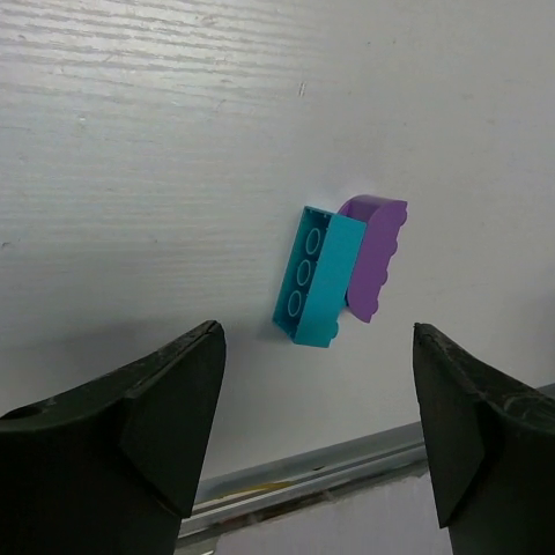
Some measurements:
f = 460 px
Is the lateral offset of the cyan brick at pixel (316, 276) from the gripper's approach axis at most 2 centimetres? Answer: No.
Horizontally, is the purple brick at pixel (374, 256) on the left of the gripper? Answer: No.
